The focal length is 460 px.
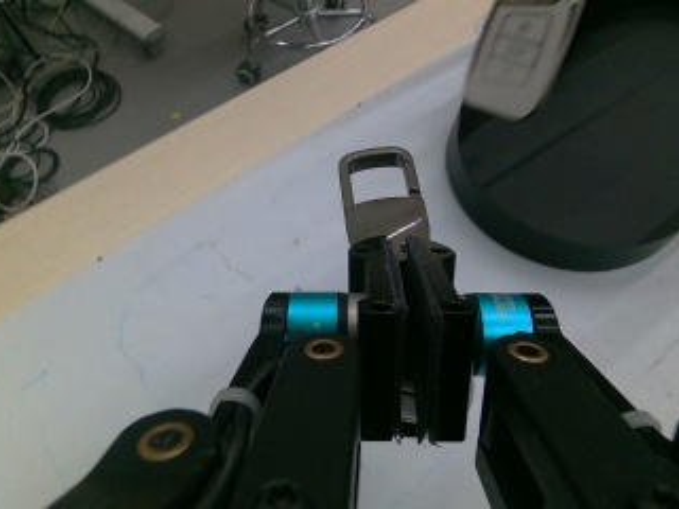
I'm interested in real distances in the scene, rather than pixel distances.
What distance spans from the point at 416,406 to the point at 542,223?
0.216 metres

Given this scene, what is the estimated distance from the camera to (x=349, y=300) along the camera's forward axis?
0.087m

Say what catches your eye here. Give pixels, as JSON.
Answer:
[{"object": "metal clip", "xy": [382, 196]}]

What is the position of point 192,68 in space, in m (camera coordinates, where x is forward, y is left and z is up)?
(1.329, 0.422, 0.533)

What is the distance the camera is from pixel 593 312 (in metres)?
0.245

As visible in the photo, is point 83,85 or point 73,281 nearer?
point 73,281

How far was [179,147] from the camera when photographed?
0.344m

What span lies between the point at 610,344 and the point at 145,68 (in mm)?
1431

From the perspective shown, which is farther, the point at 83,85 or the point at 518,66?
the point at 83,85

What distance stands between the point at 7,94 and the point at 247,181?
137.6cm

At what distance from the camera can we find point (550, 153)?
29.5 cm

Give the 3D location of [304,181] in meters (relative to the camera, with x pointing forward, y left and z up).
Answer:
(0.298, 0.022, 0.047)

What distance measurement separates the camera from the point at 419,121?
1.044 feet

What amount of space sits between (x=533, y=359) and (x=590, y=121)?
0.976ft

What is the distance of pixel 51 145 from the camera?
3.983 feet

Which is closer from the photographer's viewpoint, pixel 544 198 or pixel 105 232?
pixel 544 198

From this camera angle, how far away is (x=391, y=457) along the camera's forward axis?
21.6 centimetres

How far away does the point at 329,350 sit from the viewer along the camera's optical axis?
7.3 centimetres
